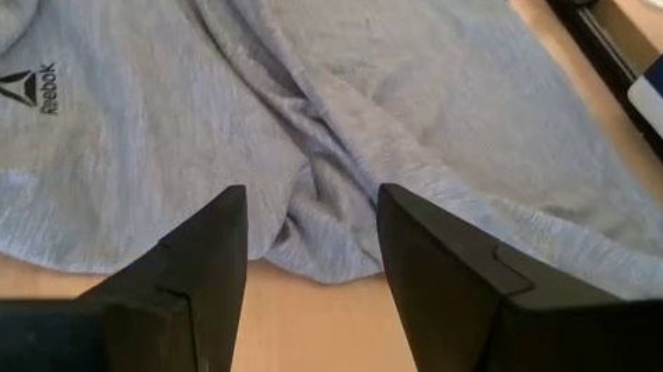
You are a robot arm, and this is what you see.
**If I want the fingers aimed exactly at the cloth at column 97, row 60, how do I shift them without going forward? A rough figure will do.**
left: 0.10 m, then up: 0.01 m

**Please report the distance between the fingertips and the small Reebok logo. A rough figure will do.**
about 0.19 m

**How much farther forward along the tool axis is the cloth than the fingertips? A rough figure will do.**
about 0.15 m

